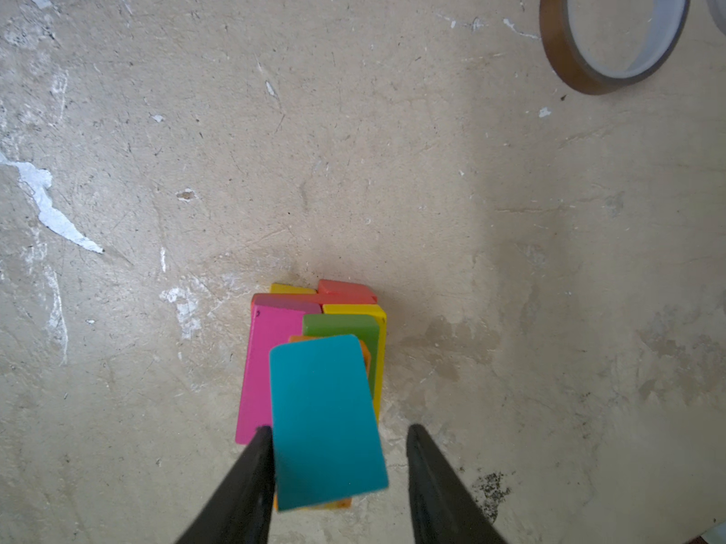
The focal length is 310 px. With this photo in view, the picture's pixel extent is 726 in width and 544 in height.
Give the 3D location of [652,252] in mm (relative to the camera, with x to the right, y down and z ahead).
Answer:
(220, -14, 253)

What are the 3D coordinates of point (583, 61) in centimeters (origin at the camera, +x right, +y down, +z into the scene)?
(13.0, -11.7, 19.2)

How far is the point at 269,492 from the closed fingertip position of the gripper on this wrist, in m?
0.022

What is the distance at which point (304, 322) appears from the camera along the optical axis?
12.3 centimetres

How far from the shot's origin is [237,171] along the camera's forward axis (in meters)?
0.165

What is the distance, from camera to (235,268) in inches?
6.83

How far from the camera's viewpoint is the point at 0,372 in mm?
151

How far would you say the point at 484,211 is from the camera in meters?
0.209

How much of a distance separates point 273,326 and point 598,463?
31.3cm

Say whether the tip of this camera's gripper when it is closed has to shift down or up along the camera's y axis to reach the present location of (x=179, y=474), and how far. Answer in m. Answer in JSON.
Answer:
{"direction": "down", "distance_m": 0.070}

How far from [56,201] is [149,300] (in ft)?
0.211

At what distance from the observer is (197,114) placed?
0.155m

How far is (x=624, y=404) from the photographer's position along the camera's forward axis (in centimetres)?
27.5

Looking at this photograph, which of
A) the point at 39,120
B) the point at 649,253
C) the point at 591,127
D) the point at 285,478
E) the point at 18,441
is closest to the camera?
the point at 285,478

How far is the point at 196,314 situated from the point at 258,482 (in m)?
0.123

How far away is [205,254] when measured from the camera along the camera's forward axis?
168mm

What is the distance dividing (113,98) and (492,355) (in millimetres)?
273

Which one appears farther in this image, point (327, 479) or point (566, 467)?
point (566, 467)

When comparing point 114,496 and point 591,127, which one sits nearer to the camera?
point 114,496

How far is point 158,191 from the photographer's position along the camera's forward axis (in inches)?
6.16

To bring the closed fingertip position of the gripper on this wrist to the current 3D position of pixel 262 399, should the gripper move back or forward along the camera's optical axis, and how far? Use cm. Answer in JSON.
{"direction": "forward", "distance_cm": 3.5}

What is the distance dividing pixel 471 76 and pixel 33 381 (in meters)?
0.301

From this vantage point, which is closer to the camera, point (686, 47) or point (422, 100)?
point (422, 100)

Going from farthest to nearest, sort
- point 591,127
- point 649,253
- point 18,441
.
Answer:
point 649,253 → point 591,127 → point 18,441

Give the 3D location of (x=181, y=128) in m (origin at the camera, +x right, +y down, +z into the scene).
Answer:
(-0.096, -0.071, 0.154)

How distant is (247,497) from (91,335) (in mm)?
156

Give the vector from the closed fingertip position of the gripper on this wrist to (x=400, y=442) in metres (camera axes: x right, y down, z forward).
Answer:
(0.034, 0.065, 0.130)
